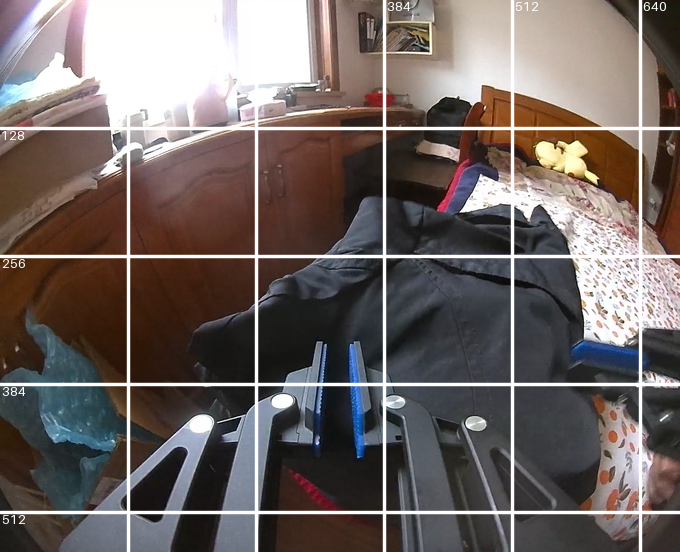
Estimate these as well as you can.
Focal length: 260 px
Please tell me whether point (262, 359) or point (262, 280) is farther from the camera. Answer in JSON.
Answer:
{"result": "point (262, 280)"}
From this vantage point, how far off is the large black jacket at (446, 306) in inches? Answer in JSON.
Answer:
{"result_in": 5.4}
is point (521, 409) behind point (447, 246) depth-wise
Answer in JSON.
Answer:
{"result": false}
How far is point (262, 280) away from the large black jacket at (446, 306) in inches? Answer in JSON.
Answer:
{"result_in": 29.2}
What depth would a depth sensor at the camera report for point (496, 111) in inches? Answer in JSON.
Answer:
{"result_in": 51.3}
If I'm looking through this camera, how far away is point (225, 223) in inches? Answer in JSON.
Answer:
{"result_in": 24.7}
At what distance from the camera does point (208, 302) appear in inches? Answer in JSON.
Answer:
{"result_in": 25.9}
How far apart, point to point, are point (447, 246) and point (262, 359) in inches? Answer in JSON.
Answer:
{"result_in": 6.6}
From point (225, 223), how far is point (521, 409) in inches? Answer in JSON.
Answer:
{"result_in": 27.4}
